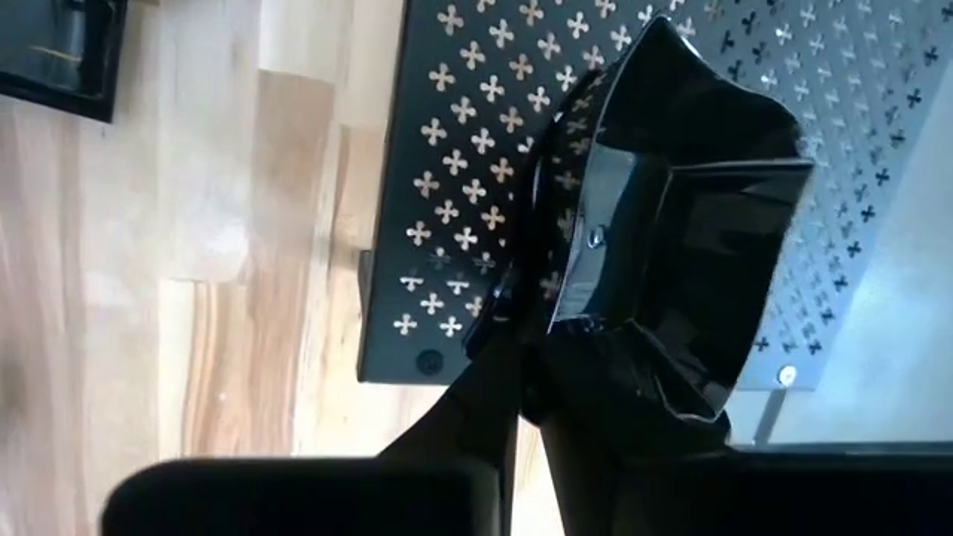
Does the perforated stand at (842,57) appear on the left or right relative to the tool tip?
right

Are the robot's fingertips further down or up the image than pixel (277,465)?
up

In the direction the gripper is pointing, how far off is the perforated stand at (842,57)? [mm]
98 mm

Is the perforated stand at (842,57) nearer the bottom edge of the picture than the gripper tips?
no

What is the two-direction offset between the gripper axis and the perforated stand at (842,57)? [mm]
121 mm to the right; 67 mm up

